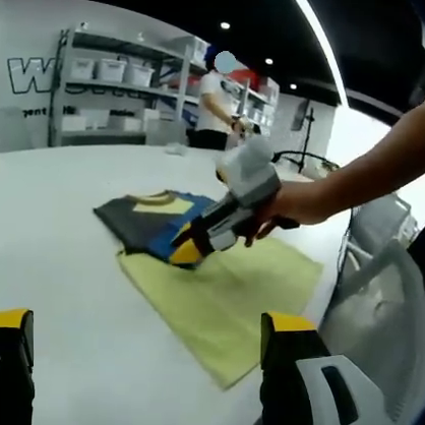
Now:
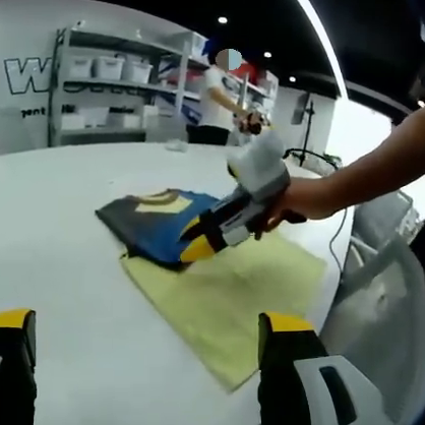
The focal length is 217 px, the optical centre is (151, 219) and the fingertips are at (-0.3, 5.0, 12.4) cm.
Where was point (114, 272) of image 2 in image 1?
[110, 270]
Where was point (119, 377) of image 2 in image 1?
[113, 373]
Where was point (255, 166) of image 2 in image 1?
[243, 170]
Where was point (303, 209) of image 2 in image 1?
[295, 214]
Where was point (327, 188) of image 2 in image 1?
[320, 191]
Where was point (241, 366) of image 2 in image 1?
[236, 364]
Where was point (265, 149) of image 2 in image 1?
[253, 154]
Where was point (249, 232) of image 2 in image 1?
[237, 237]
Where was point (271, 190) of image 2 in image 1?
[261, 195]
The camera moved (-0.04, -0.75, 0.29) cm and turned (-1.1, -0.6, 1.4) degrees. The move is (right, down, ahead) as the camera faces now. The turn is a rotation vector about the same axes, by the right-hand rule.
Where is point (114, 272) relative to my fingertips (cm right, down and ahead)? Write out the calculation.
In image 1: (110, 270)
Lens distortion: small
Without the rotation = (110, 270) rotated by (1.1, 0.6, -1.4) degrees = (114, 266)
Shift in y = 266 − 272 = -6 px, too small to triangulate
Depth by eye ≈ 29.6 cm
Right of the camera ≈ -5.2 cm
Down from the camera ≈ 7.6 cm
From the fingertips = (right, down, depth) − fingertips = (-5.2, 7.6, 29.6) − (-0.3, 5.0, 12.4) = (-4.9, 2.6, 17.2) cm
Would closing now pinch that exact spot? no
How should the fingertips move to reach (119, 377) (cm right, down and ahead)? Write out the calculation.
In image 1: (113, 373)
Lens distortion: too large to triangulate
Depth by eye ≈ 16.5 cm
Right of the camera ≈ -3.1 cm
Down from the camera ≈ 15.2 cm
From the fingertips = (right, down, depth) − fingertips = (-3.1, 15.2, 16.5) − (-0.3, 5.0, 12.4) = (-2.8, 10.2, 4.1) cm
Would closing now pinch that exact spot? no
